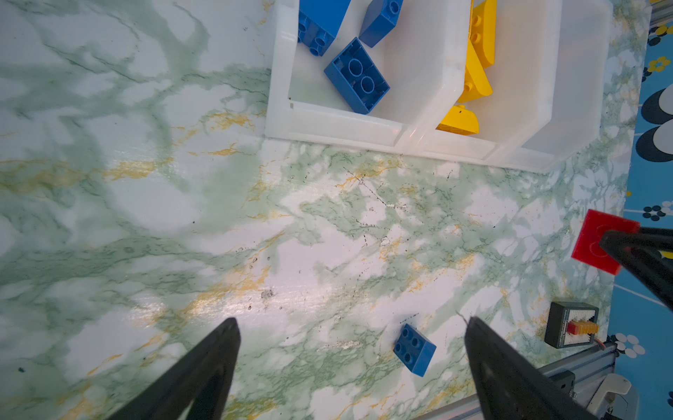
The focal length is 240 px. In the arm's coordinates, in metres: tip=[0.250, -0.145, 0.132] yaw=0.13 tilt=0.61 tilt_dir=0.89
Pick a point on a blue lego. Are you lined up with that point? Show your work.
Blue lego: at (356, 77)
Going straight down, the gripper lands at: (284, 249)
Gap right in the picture ≈ 0.057 m
Gap up in the picture ≈ 0.136 m
Picture right, in the arm's axes = (cos(yaw), sin(yaw)) = (cos(0.13), sin(0.13)) = (0.992, 0.130)
Picture up, in the arm's axes = (-sin(yaw), cos(yaw)) = (-0.130, 0.992)
Move = gap right × picture right + gap up × picture up = 0.057 × (0.992, 0.130) + 0.136 × (-0.130, 0.992) = (0.039, 0.142) m
Goal = tip + move = (0.250, -0.145) + (0.039, 0.142) = (0.289, -0.003) m
Distance to move = √(0.039² + 0.142²) = 0.147 m
Lined up (within 0.02 m)? 0.147 ≥ 0.02, so no
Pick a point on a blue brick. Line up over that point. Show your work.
Blue brick: at (414, 350)
Going straight down, the gripper lands at: (284, 249)
Gap right in the picture ≈ 0.125 m
Gap up in the picture ≈ -0.110 m
Picture right, in the arm's axes = (cos(yaw), sin(yaw)) = (cos(0.13), sin(0.13)) = (0.992, 0.130)
Picture up, in the arm's axes = (-sin(yaw), cos(yaw)) = (-0.130, 0.992)
Move = gap right × picture right + gap up × picture up = 0.125 × (0.992, 0.130) + (-0.110) × (-0.130, 0.992) = (0.138, -0.093) m
Goal = tip + move = (0.250, -0.145) + (0.138, -0.093) = (0.388, -0.238) m
Distance to move = √(0.138² + (-0.093)²) = 0.166 m
Lined up before moving (within 0.02 m)? 0.166 ≥ 0.02, so no
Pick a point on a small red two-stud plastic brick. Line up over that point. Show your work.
Small red two-stud plastic brick: at (599, 222)
Going straight down, the gripper lands at: (284, 249)
Gap right in the picture ≈ 0.257 m
Gap up in the picture ≈ 0.018 m
Picture right, in the arm's axes = (cos(yaw), sin(yaw)) = (cos(0.13), sin(0.13)) = (0.992, 0.130)
Picture up, in the arm's axes = (-sin(yaw), cos(yaw)) = (-0.130, 0.992)
Move = gap right × picture right + gap up × picture up = 0.257 × (0.992, 0.130) + 0.018 × (-0.130, 0.992) = (0.253, 0.051) m
Goal = tip + move = (0.250, -0.145) + (0.253, 0.051) = (0.503, -0.094) m
Distance to move = √(0.253² + 0.051²) = 0.258 m
Lined up before moving (within 0.02 m)? 0.258 ≥ 0.02, so no
